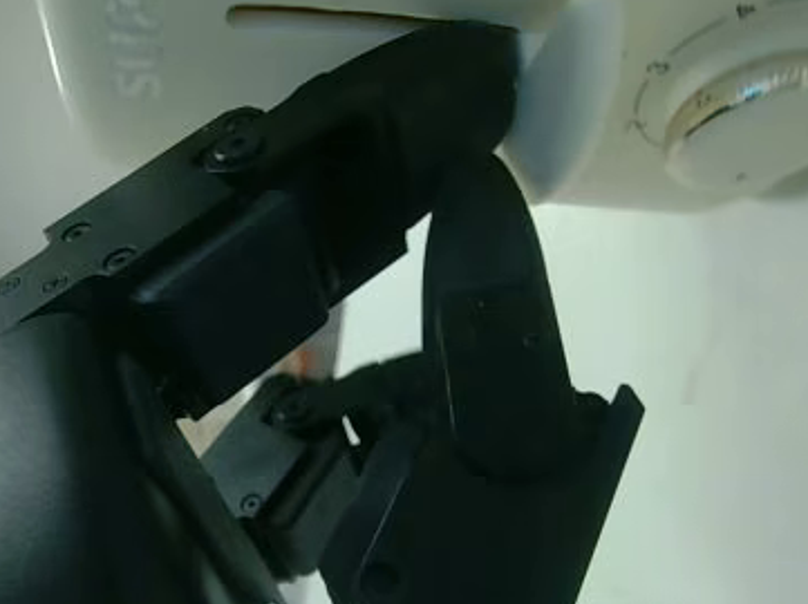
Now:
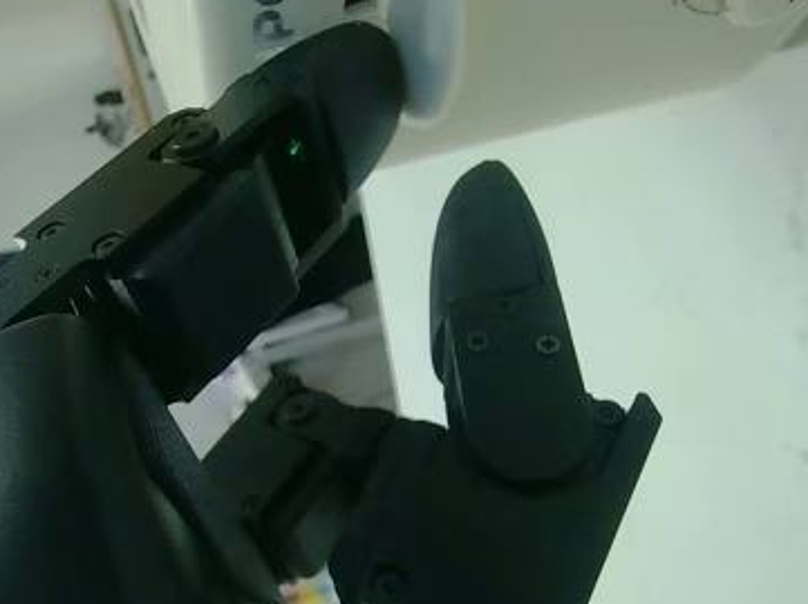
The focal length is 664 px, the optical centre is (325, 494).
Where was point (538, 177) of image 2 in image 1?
[393, 290]
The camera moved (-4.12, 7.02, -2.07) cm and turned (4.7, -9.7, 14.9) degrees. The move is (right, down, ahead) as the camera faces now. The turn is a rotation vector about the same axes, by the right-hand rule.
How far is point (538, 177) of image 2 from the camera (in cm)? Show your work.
Match in image 1: (393, 290)
Lens distortion: small
Corrected for the turn = (393, 290) rotated by (-4.7, 9.7, -14.9) degrees = (457, 318)
Shift in y = 318 - 177 = 141 px
Pixels from centre = 318 - 494 = -176 px
Depth = (focal length * move down - pixels from centre * move ahead) / shift = (664 * 7.02 - (-176) * (-2.07)) / 141 = (4661.28 - 364.32) / 141 = 4296.96 / 141 = 30.5 cm
